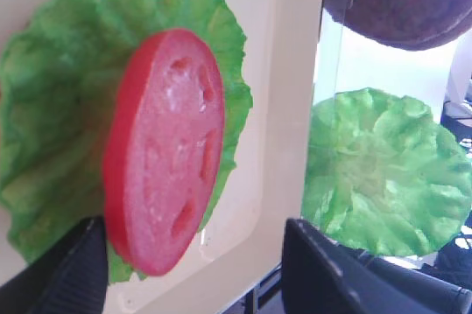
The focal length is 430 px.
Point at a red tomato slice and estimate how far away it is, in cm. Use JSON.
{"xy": [165, 140], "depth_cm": 13.0}
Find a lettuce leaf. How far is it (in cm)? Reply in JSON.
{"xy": [389, 179], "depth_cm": 28.7}
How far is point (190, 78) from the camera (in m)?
0.138
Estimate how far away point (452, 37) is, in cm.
23.8
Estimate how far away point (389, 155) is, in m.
0.282
